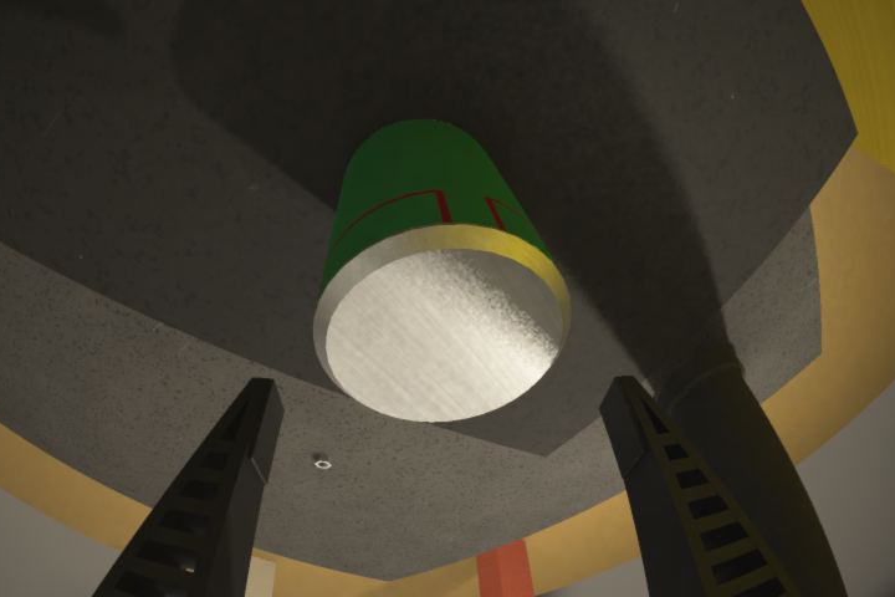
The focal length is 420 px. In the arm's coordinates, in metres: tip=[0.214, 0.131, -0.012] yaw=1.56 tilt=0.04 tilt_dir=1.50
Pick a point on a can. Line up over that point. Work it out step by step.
Can: at (435, 281)
Where the gripper would land: (440, 337)
Offset right in the picture ~ -0.002 m
Offset up in the picture ~ 0.018 m
Picture right, in the arm's axes = (cos(yaw), sin(yaw)) = (cos(1.56), sin(1.56)) = (0.011, 1.000)
Picture up, in the arm's axes = (-sin(yaw), cos(yaw)) = (-1.000, 0.011)
Move = offset right * picture right + offset up * picture up = -0.002 * (0.011, 1.000) + 0.018 * (-1.000, 0.011) = (-0.018, -0.002) m
Target = tip + move = (0.214, 0.131) + (-0.018, -0.002) = (0.196, 0.129) m
Distance to move = sqrt((-0.018)**2 + (-0.002)**2) = 0.018 m
Lined up before moving (within 0.02 m)? 0.018 < 0.02, so yes
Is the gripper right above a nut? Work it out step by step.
Nut: at (323, 462)
Where the gripper would land: (440, 337)
Offset right in the picture ~ -0.075 m
Offset up in the picture ~ -0.246 m
Picture right, in the arm's axes = (cos(yaw), sin(yaw)) = (cos(1.56), sin(1.56)) = (0.011, 1.000)
Picture up, in the arm's axes = (-sin(yaw), cos(yaw)) = (-1.000, 0.011)
Move = offset right * picture right + offset up * picture up = -0.075 * (0.011, 1.000) + (-0.246) * (-1.000, 0.011) = (0.245, -0.078) m
Target = tip + move = (0.214, 0.131) + (0.245, -0.078) = (0.459, 0.053) m
Distance to move = sqrt(0.245**2 + (-0.078)**2) = 0.257 m
Lined up (within 0.02 m)? 0.257 >= 0.02, so no
